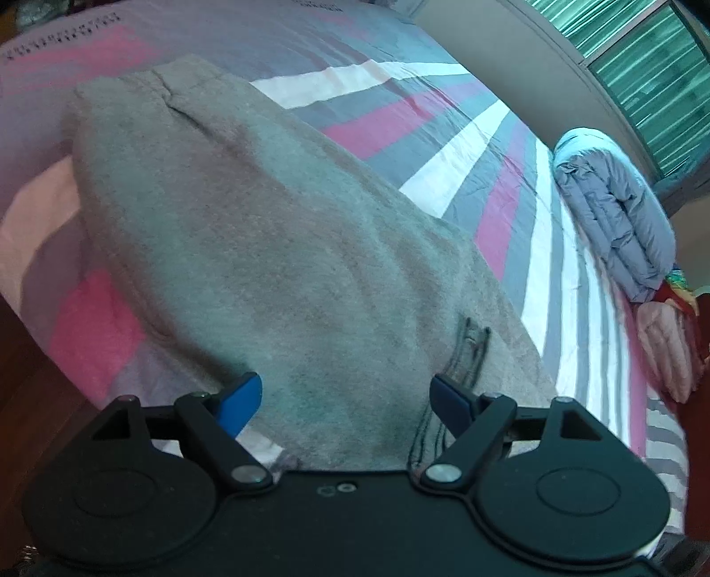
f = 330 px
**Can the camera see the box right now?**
No.

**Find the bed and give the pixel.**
(x=443, y=133)

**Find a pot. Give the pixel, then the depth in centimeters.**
Not in this picture.

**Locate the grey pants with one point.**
(x=249, y=249)

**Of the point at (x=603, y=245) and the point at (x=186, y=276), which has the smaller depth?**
point at (x=186, y=276)

